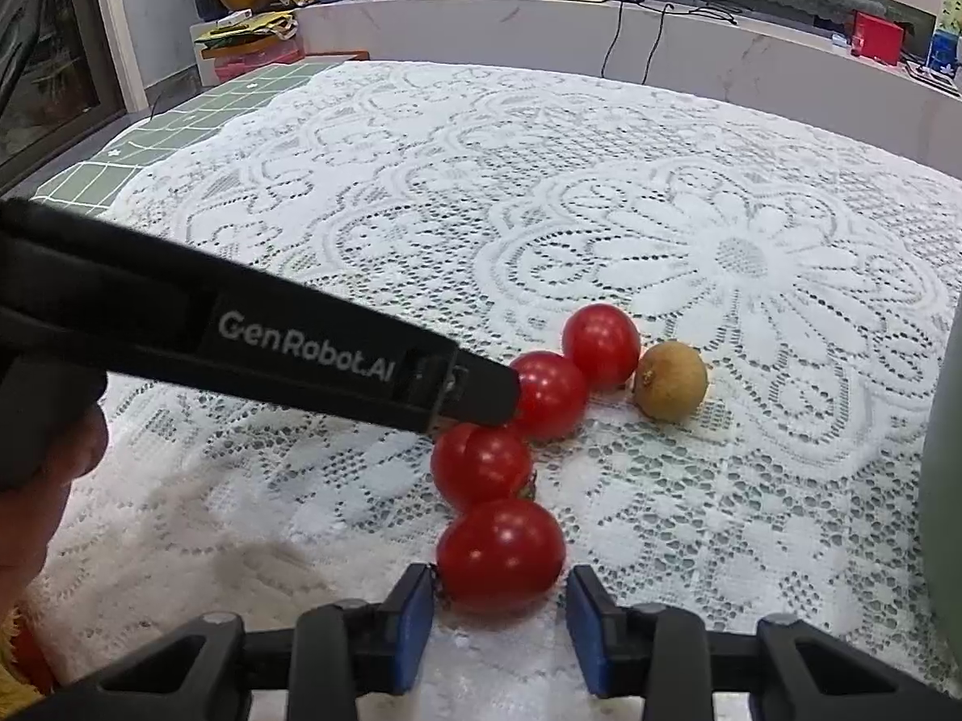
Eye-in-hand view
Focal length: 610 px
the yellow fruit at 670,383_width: 2.5 cm
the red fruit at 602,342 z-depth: 20.5 cm
